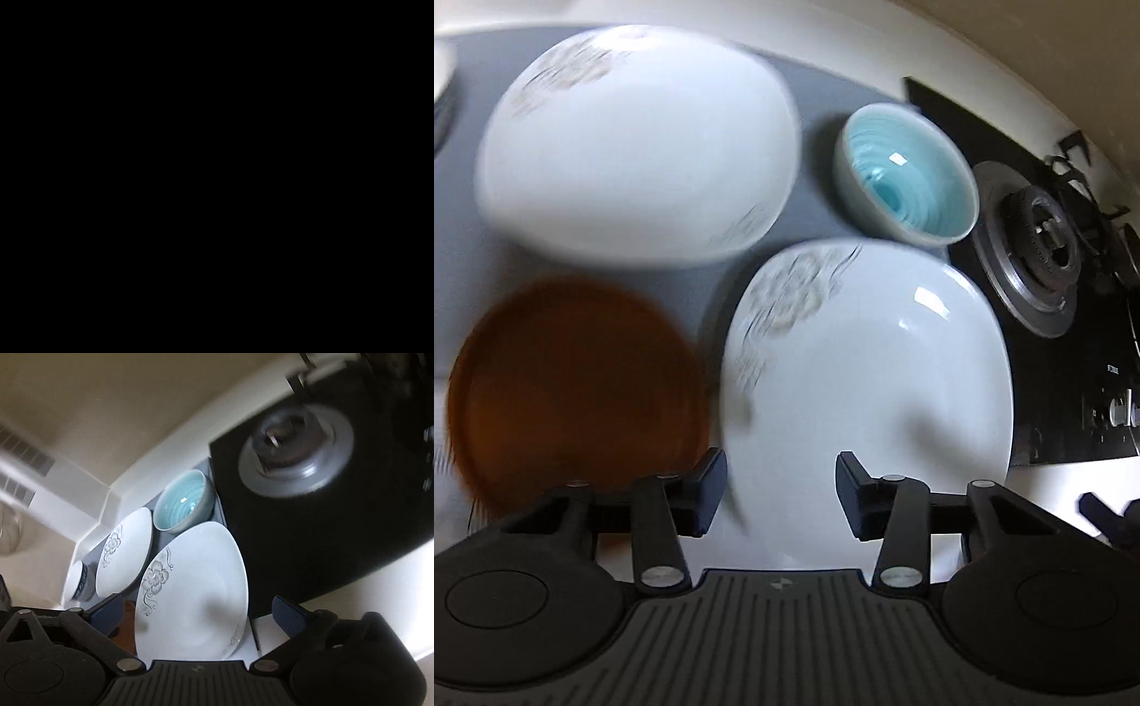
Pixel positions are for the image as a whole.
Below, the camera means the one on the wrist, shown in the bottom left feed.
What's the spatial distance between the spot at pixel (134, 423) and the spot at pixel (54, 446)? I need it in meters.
0.262 meters
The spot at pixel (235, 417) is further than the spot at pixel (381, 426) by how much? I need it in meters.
0.253 meters
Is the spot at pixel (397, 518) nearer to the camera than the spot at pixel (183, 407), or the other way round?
the spot at pixel (397, 518)
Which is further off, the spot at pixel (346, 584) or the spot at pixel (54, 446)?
the spot at pixel (54, 446)
